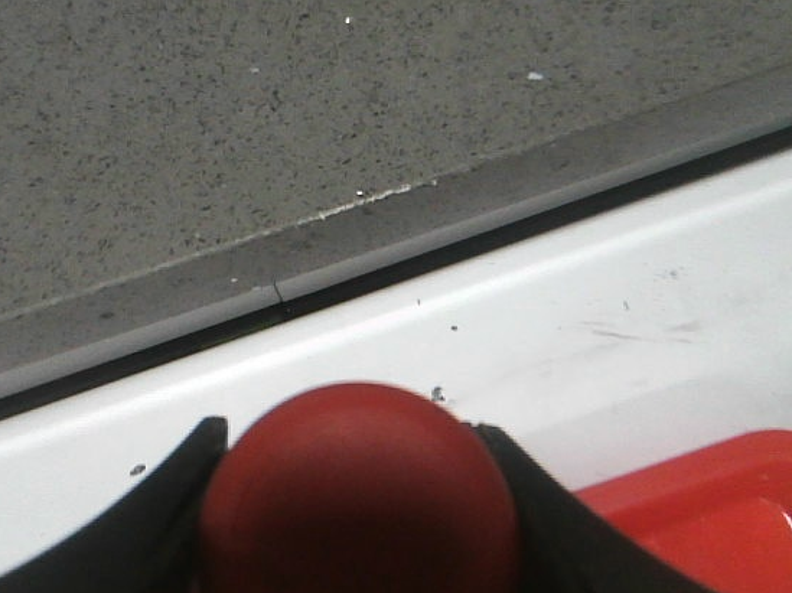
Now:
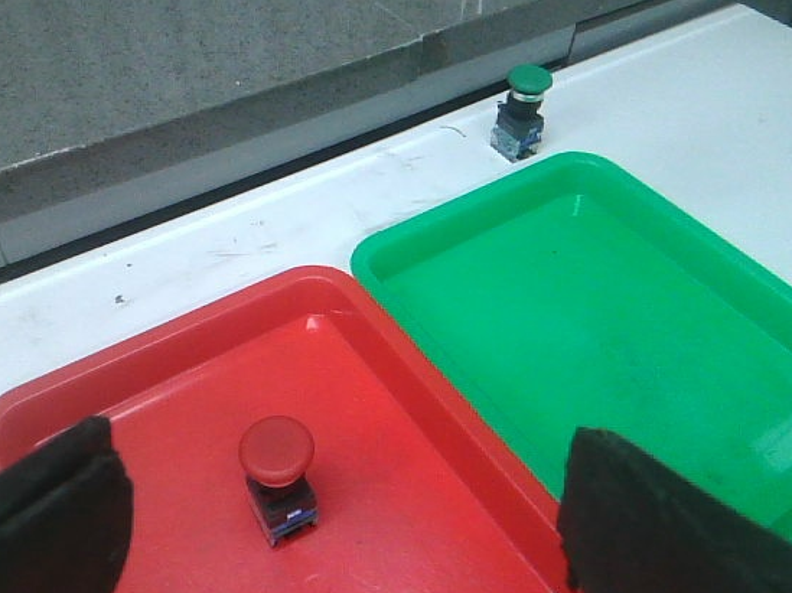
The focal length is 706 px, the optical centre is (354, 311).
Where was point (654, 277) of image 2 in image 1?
out of view
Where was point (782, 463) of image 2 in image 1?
out of view
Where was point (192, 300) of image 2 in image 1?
[553, 423]
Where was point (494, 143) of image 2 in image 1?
out of view
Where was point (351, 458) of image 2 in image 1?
out of view
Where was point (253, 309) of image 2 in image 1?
[677, 507]
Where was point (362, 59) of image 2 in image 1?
out of view
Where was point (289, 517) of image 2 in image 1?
out of view
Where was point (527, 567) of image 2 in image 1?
out of view
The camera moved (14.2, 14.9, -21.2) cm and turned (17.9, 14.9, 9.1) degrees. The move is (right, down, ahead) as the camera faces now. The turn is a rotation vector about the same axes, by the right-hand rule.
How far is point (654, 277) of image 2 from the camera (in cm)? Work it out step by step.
Same point in image 1: out of view, so can't triangulate
Estimated depth ~ 54.8 cm
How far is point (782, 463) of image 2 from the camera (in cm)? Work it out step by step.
Same point in image 1: out of view, so can't triangulate
Estimated depth ~ 44.2 cm
